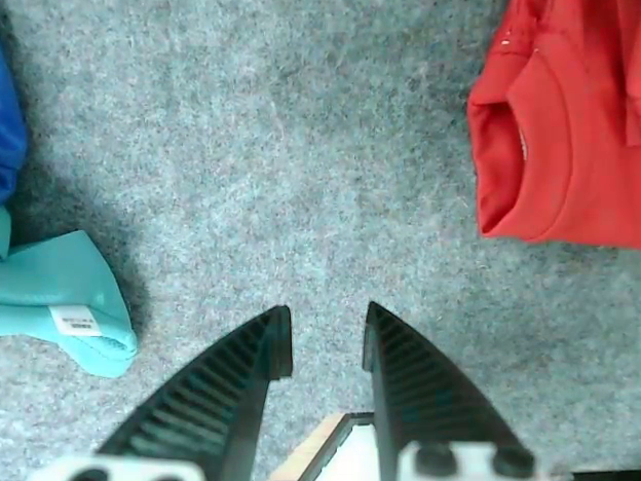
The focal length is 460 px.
Along the viewing direction, how far away is point (592,128)?
A. 9.7 inches
B. 5.9 inches
B
What's the depth to the grey felt bench @ (250,149)?
A. 6.8 inches
B. 10.6 inches
A
which is nearer, point (333,316) or point (43,249)
A. point (333,316)
B. point (43,249)
B
depth from camera for point (532,468)
A. 5.6 inches
B. 20.4 inches
C. 10.7 inches
D. 2.9 inches
D
Looking at this photo, is point (177,297) farther from the camera than point (218,459)?
A. No
B. Yes
B
Depth estimate for point (345,398), please.
A. 1.4 inches
B. 8.5 inches
C. 2.6 inches
D. 4.7 inches
B
Measure how far the grey felt bench @ (250,149) and point (177,297) are from each other.
A. 2.8 inches
B. 4.4 inches
A
How far off is point (345,398) from point (218,459)?
A. 23.7 inches
B. 11.8 inches
C. 47.9 inches
D. 5.8 inches
D
